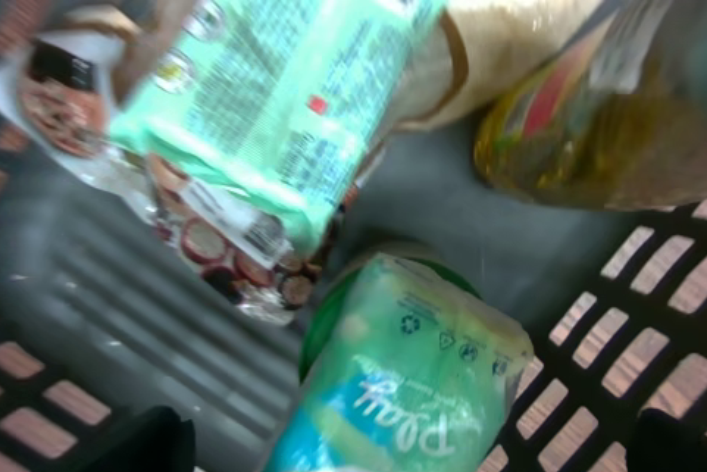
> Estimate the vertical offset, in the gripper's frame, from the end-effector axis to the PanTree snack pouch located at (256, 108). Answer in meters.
Up by 0.05 m.
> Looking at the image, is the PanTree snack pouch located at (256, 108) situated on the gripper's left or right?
Left.
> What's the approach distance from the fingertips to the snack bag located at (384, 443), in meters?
~0.02 m.
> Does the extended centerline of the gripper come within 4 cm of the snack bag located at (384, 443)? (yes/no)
Yes.
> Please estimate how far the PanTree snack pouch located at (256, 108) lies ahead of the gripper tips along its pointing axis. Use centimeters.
~9 cm.
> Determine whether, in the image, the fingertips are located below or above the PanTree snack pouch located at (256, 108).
Below.
